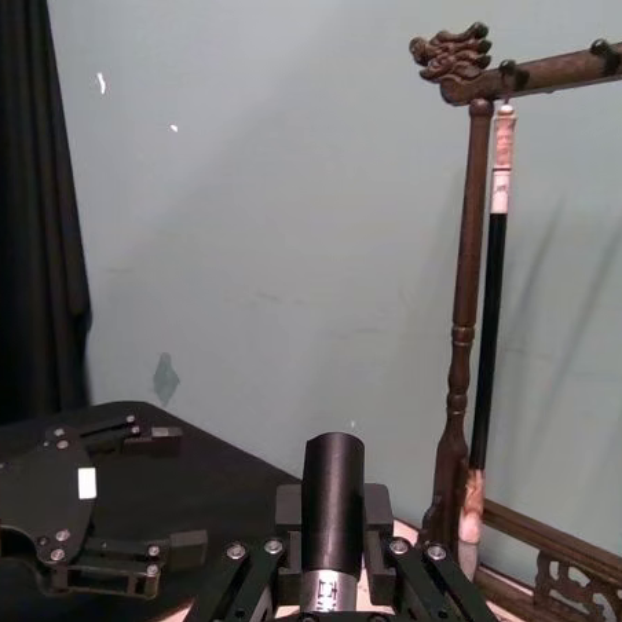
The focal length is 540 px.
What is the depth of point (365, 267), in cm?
47.1
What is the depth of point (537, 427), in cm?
38.1
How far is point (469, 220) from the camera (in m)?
0.283
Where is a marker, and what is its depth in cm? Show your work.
Location: (333, 511)
Edges: (301, 522), (362, 523)
Apparent span = sqrt((362 - 301)^2 + (523 - 522)^2) = 61 px
True span: about 1.7 cm
Distance from the camera = focal length * true span / apparent span = 540 * 1.7 / 61 = 15.0 cm
